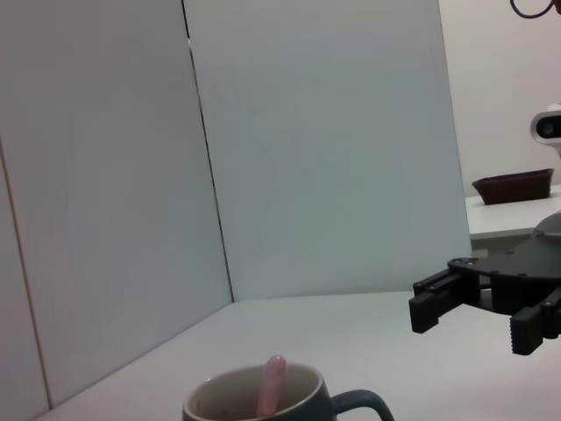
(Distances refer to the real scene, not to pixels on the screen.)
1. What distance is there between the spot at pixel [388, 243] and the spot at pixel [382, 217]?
Taking depth into account, the spot at pixel [388, 243] and the spot at pixel [382, 217] are 4.2 centimeters apart.
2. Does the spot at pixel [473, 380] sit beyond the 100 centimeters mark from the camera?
no
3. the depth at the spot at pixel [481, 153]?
From the viewpoint of this photo, the spot at pixel [481, 153] is 300.2 centimeters away.
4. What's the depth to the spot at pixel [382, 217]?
Seen from the camera, the spot at pixel [382, 217] lies at a depth of 81.8 centimeters.
